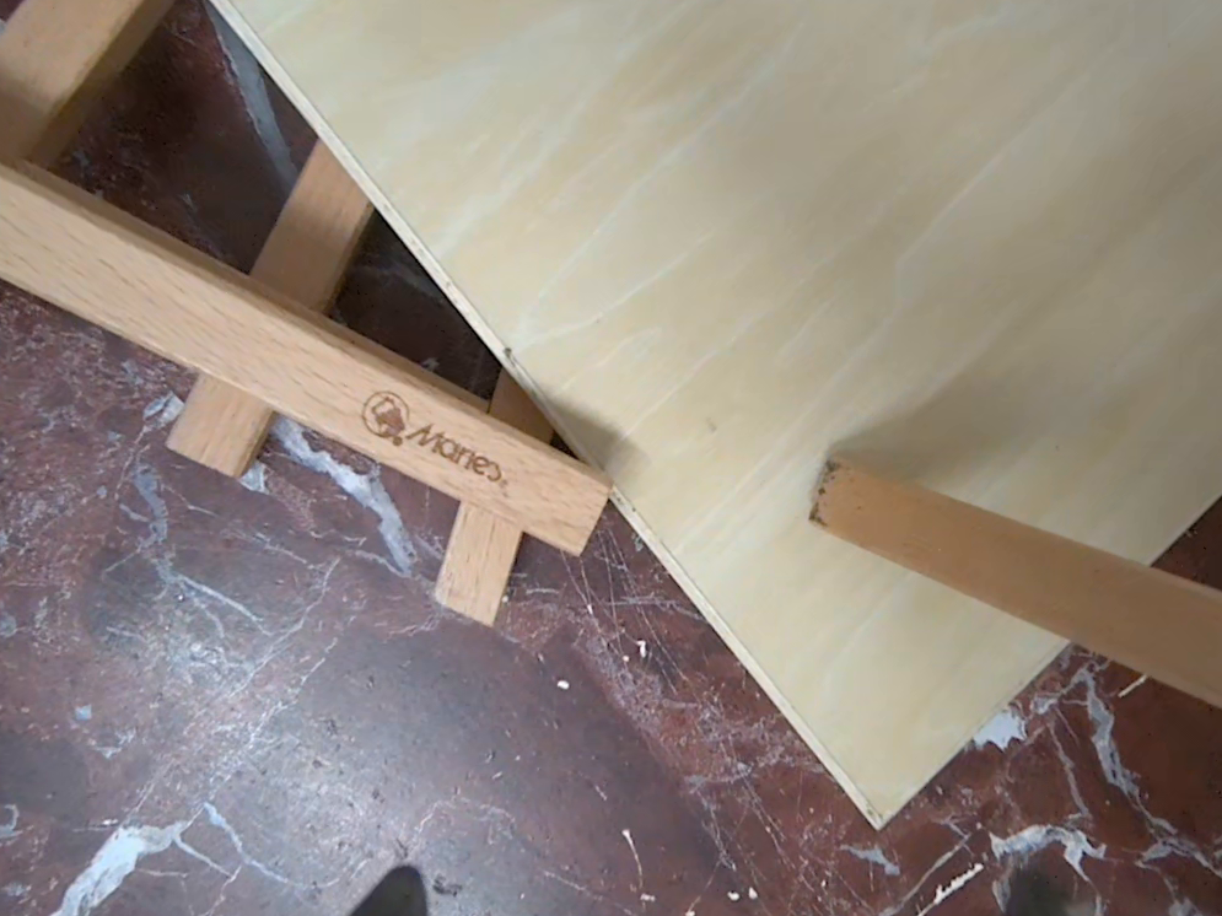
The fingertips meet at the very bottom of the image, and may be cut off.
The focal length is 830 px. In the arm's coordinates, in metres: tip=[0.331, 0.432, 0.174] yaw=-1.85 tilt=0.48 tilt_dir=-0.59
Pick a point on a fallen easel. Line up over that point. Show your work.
Fallen easel: pixel (156, 289)
Where the gripper would land: (630, 605)
Offset right in the picture ≈ -0.107 m
Offset up in the picture ≈ 0.078 m
Picture right, in the arm's axes = (cos(yaw), sin(yaw)) = (cos(-1.85), sin(-1.85)) = (-0.276, -0.961)
Picture up, in the arm's axes = (-sin(yaw), cos(yaw)) = (0.961, -0.276)
Move = offset right × picture right + offset up × picture up = -0.107 × (-0.276, -0.961) + 0.078 × (0.961, -0.276) = (0.104, 0.081) m
Goal = tip + move = (0.331, 0.432) + (0.104, 0.081) = (0.435, 0.513) m
Distance to move = √(0.104² + 0.081²) = 0.132 m
Lined up to begin with (within 0.02 m)? 0.132 ≥ 0.02, so no
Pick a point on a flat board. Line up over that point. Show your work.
Flat board: pixel (897, 135)
Where the gripper would land: (630, 605)
Offset right in the picture ≈ 0.073 m
Offset up in the picture ≈ 0.128 m
Picture right, in the arm's axes = (cos(yaw), sin(yaw)) = (cos(-1.85), sin(-1.85)) = (-0.276, -0.961)
Picture up, in the arm's axes = (-sin(yaw), cos(yaw)) = (0.961, -0.276)
Move = offset right × picture right + offset up × picture up = 0.073 × (-0.276, -0.961) + 0.128 × (0.961, -0.276) = (0.103, -0.105) m
Goal = tip + move = (0.331, 0.432) + (0.103, -0.105) = (0.434, 0.327) m
Distance to move = √(0.103² + (-0.105)²) = 0.147 m
Lined up to begin with (within 0.02 m)? 0.147 ≥ 0.02, so no
